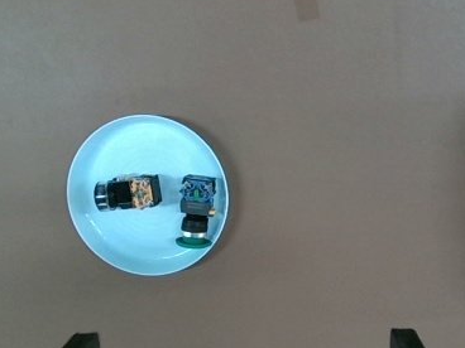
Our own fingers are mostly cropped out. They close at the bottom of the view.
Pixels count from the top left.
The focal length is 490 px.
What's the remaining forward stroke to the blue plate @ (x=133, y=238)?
0.402 meters
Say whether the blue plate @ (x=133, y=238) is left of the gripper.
yes
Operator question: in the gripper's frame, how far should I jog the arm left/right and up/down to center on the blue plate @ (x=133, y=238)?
left by 0.161 meters, then down by 0.071 meters
